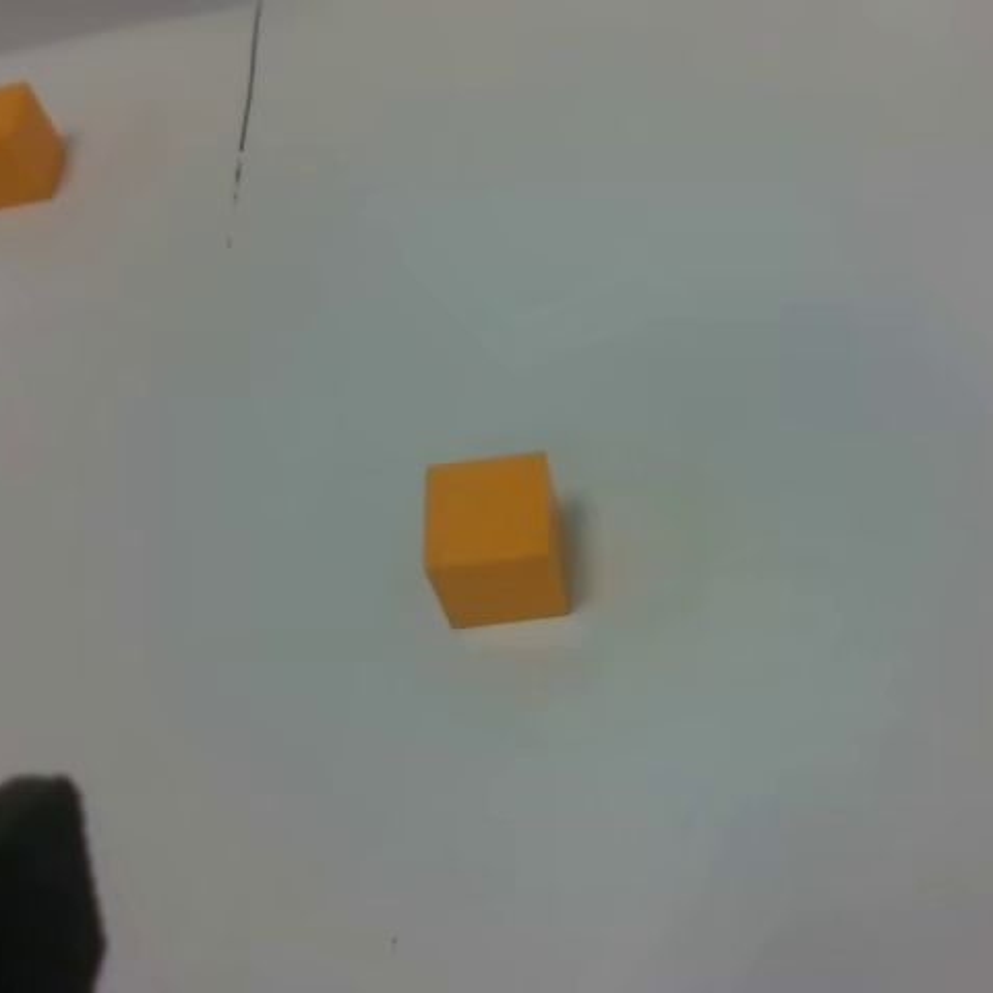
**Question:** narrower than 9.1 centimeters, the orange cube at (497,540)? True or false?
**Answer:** true

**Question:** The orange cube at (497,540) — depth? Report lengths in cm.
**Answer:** It's 33.1 centimeters away.

